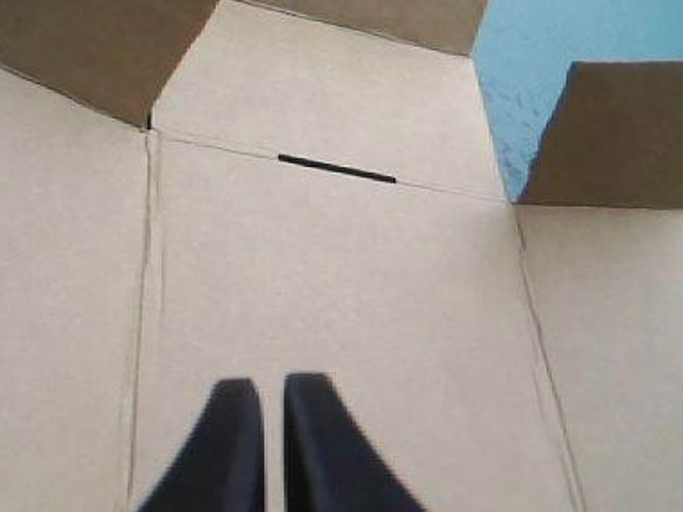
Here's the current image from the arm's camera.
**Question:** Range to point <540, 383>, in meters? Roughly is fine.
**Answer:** 0.40 m

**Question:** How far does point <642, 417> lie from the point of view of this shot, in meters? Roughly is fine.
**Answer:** 0.41 m

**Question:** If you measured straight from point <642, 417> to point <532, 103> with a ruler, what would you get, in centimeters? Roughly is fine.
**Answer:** 19 cm

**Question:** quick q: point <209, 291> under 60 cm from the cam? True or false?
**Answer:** true

